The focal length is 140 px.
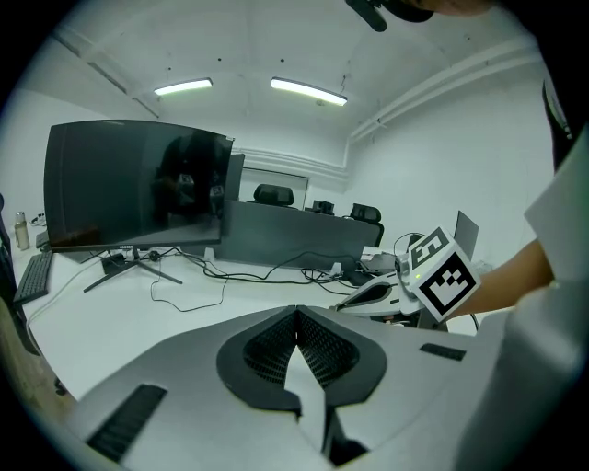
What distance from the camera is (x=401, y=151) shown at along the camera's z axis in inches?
70.89

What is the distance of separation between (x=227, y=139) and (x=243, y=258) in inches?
17.55

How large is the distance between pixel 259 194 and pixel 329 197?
284.1 centimetres

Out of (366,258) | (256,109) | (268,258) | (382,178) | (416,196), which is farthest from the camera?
(256,109)

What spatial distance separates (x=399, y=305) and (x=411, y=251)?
76mm

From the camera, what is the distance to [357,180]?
305.8cm

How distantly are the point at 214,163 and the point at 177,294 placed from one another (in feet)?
1.330

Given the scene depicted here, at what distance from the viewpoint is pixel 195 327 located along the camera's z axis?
0.756ft

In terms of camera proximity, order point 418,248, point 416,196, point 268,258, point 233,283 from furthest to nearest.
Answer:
1. point 416,196
2. point 268,258
3. point 233,283
4. point 418,248

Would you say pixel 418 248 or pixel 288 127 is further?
pixel 288 127

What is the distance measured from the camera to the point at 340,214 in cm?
372.3

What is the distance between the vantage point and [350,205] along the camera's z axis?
10.799 feet

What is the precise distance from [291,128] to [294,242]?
3538mm

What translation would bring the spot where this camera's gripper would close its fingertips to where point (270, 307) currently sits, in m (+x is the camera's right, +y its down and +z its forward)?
(-0.071, 0.141, 0.240)

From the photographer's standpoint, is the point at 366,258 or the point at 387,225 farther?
the point at 387,225

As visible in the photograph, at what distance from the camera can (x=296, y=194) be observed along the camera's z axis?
144.32 inches

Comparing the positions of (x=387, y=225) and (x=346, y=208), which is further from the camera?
(x=346, y=208)

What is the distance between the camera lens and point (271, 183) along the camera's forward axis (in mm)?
3516

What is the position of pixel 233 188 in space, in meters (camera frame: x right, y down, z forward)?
(-0.262, -0.211, 0.559)

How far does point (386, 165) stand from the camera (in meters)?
2.187

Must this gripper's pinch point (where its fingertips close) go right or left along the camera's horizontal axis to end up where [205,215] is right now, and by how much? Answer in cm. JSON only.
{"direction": "left", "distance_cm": 29.4}

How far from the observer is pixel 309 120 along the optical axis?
9.301 ft

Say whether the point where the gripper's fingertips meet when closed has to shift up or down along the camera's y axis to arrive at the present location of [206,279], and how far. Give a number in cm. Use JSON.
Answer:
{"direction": "down", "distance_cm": 8.9}

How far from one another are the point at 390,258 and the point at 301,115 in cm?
370.1

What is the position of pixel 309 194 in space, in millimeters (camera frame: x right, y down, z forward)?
(431, -1114, 3580)

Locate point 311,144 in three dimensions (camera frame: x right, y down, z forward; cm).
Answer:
(44.8, -227.3, 305.9)

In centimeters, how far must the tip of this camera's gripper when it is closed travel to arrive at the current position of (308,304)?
32.0
